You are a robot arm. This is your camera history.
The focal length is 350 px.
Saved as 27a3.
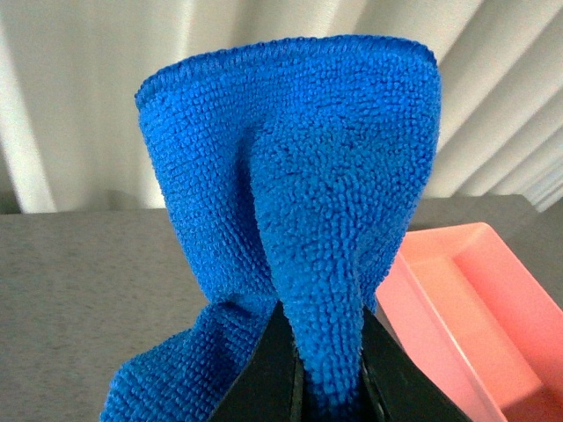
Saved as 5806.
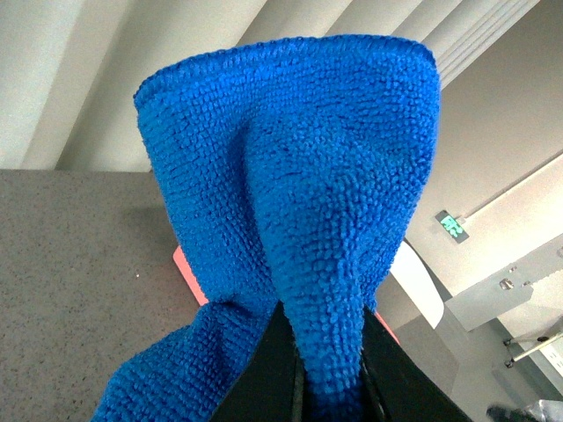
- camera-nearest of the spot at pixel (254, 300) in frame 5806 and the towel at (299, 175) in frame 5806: The towel at (299, 175) in frame 5806.
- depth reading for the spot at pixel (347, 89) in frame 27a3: 0.091 meters.
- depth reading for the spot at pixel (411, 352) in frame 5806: 0.798 meters.
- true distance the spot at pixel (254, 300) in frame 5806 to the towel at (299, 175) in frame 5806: 0.044 meters.
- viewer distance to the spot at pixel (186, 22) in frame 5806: 0.409 meters.
